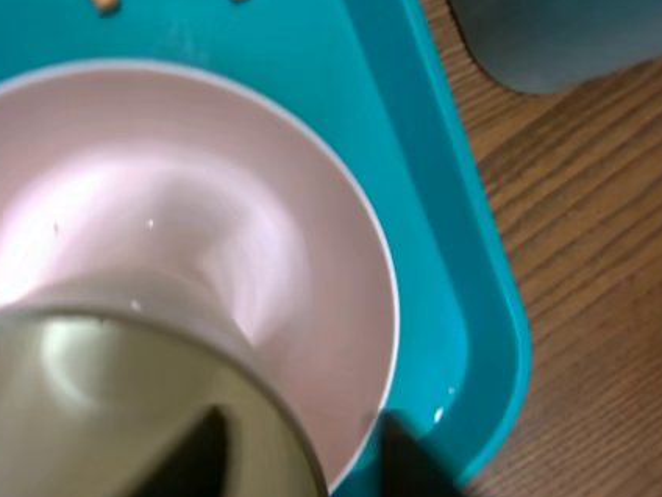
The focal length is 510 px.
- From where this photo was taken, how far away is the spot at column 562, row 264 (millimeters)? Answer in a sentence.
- Looking through the camera, the spot at column 562, row 264 is about 195 millimeters away.
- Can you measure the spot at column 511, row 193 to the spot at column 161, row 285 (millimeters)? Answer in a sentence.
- The direct distance between the spot at column 511, row 193 and the spot at column 161, row 285 works out to 125 millimeters.
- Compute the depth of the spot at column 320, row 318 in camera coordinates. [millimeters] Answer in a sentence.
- The estimated depth of the spot at column 320, row 318 from the camera is 153 millimeters.
